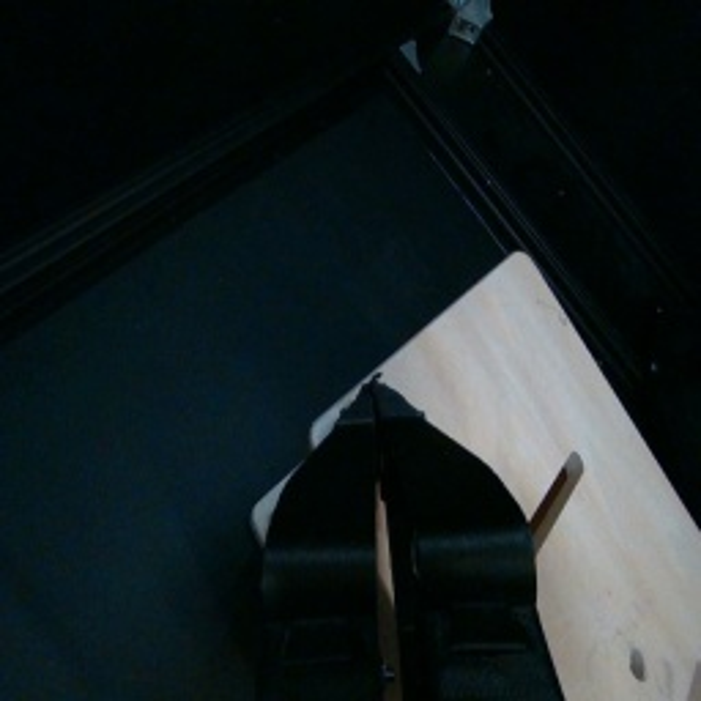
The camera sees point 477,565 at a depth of 0.073 meters.
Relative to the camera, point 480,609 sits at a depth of 0.072 meters.
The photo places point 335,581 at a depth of 0.071 meters.
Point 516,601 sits 0.073 meters from the camera.
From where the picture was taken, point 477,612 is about 0.072 meters away.
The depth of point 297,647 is 0.069 meters.
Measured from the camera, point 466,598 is 0.072 meters away.
